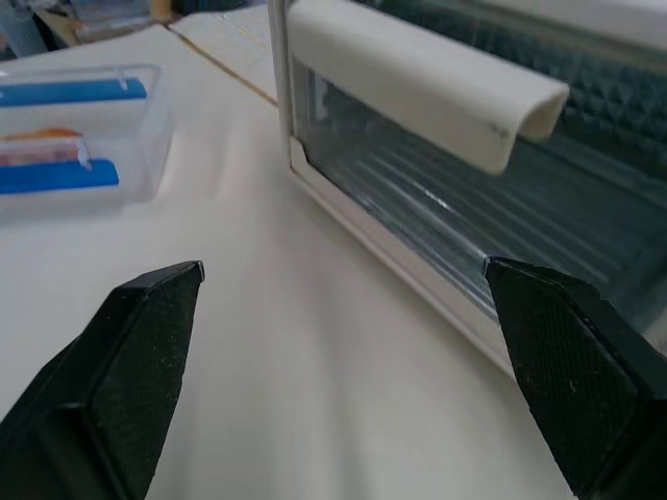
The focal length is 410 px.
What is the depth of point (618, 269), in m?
0.246
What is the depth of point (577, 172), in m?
0.315
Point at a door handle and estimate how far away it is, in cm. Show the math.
Pixel: (426, 83)
Edge pixels: (399, 124), (434, 34)
Size in pixels = √((434 − 399)² + (124 − 34)²) = 97 px
True size ≈ 3.7 cm
Depth = focal length × true size ÷ size in pixels = 410 × 3.7 ÷ 97 = 15.6 cm
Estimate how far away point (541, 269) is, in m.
0.085
